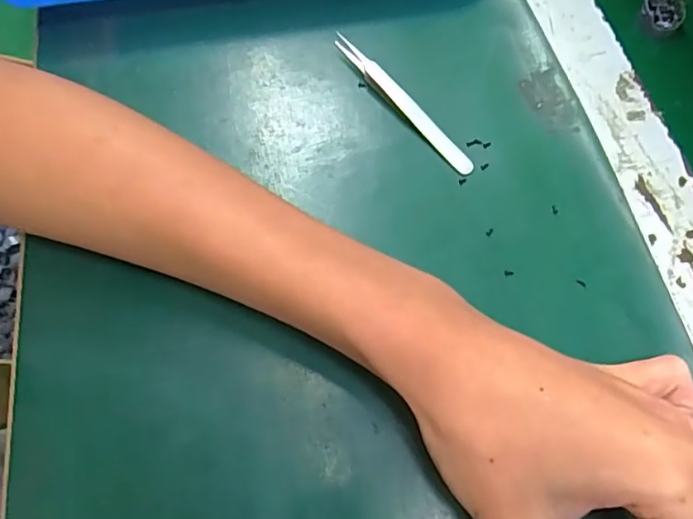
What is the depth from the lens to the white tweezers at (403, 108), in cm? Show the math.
Opposite edges: (336, 37), (471, 173)
Real size across the line of sight ≈ 10.6 cm
Size in pixels = sqrt((471 - 336)^2 + (173 - 37)^2) = 192 px
Focal length ≈ 540 px
Depth = focal length * real size / size in pixels = 540 * 10.6 / 192 = 29.8 cm
